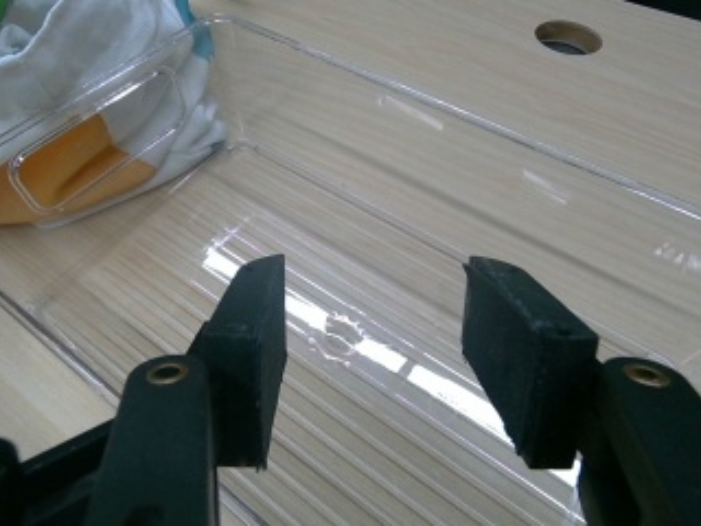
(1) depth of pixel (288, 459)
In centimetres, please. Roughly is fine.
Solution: Approximately 18 cm
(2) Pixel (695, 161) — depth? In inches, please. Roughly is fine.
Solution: Approximately 11 in
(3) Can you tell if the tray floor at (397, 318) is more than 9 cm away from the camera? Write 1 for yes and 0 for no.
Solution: 1
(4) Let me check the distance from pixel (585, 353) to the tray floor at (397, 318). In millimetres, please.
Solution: Approximately 146 mm
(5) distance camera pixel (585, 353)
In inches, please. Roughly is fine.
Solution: Approximately 3 in
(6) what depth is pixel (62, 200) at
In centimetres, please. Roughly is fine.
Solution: Approximately 23 cm
